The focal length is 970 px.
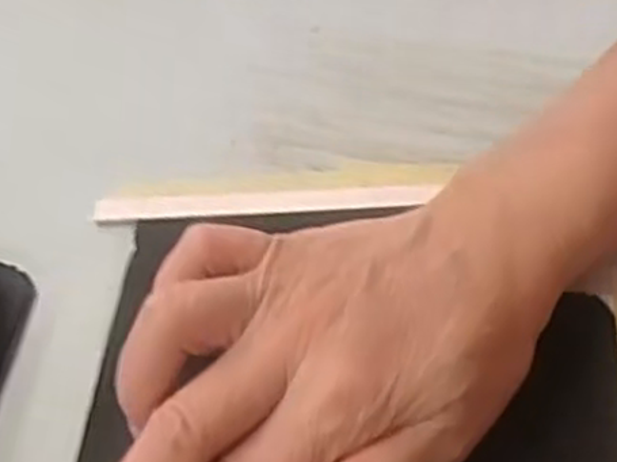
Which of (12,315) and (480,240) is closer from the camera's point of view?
(480,240)

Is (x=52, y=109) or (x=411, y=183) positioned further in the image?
(x=52, y=109)

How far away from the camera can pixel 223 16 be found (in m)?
0.442

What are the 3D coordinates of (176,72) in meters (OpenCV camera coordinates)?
(-0.056, -0.069, 0.427)

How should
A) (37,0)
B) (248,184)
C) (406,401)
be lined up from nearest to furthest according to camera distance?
(406,401) → (248,184) → (37,0)

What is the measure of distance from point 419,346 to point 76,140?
0.185 m

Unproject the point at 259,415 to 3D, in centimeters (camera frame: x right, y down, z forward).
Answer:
(-1.3, 5.2, 28.5)

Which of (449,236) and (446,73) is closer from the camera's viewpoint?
(449,236)

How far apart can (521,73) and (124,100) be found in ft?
0.554

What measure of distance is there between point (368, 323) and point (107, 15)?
23.5 cm

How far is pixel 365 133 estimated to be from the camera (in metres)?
0.393

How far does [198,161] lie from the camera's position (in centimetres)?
38.5

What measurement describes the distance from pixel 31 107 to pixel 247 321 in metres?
0.179

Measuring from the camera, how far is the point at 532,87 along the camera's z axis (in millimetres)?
406

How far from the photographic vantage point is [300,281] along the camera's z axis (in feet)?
0.993

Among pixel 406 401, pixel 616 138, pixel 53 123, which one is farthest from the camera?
pixel 53 123

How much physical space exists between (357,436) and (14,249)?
15.0 centimetres

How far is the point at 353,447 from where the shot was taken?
0.282 meters

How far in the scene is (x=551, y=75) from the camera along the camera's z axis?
0.408m

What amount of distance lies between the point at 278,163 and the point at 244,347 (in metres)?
0.114

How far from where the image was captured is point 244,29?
17.11 inches

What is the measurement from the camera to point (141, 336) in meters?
0.292

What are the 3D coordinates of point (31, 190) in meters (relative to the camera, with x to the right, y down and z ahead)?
(-0.102, -0.016, 0.383)
